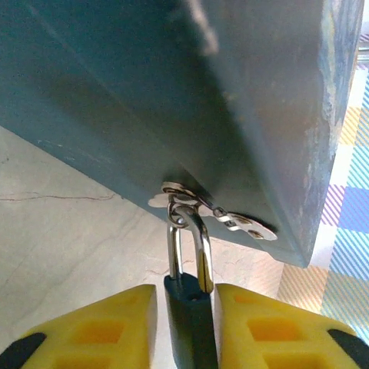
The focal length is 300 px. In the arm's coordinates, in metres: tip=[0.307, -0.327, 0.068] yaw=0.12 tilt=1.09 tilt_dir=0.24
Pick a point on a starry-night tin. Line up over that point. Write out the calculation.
Starry-night tin: pixel (171, 92)
Where the gripper would land: (73, 259)
Offset right in the image ≈ -0.030 m (measured parallel to the ground, though from here the point appears right of the landing spot)
Offset up in the image ≈ 0.062 m
Image right, in the arm's axes = (cos(yaw), sin(yaw)) = (cos(0.12), sin(0.12)) = (0.993, 0.120)
Image up, in the arm's axes = (-sin(yaw), cos(yaw)) = (-0.120, 0.993)
Move = offset right · image right + offset up · image up = -0.030 · (0.993, 0.120) + 0.062 · (-0.120, 0.993) = (-0.037, 0.058) m
Goal = tip + move = (0.307, -0.327) + (-0.037, 0.058) = (0.270, -0.269) m
Distance to move = √((-0.037)² + 0.058²) = 0.069 m
Lined up already (within 0.02 m)? 0.069 ≥ 0.02, so no
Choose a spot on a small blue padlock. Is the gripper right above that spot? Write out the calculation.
Small blue padlock: pixel (190, 326)
Where the gripper would land: (73, 259)
Offset right in the image ≈ -0.010 m (measured parallel to the ground, though from here the point appears right of the landing spot)
Offset up in the image ≈ 0.001 m
Image right, in the arm's axes = (cos(yaw), sin(yaw)) = (cos(0.12), sin(0.12)) = (0.993, 0.120)
Image up, in the arm's axes = (-sin(yaw), cos(yaw)) = (-0.120, 0.993)
Move = offset right · image right + offset up · image up = -0.010 · (0.993, 0.120) + 0.001 · (-0.120, 0.993) = (-0.010, 0.000) m
Goal = tip + move = (0.307, -0.327) + (-0.010, 0.000) = (0.297, -0.327) m
Distance to move = √((-0.010)² + 0.000²) = 0.010 m
Lined up (within 0.02 m)? 0.010 < 0.02, so yes
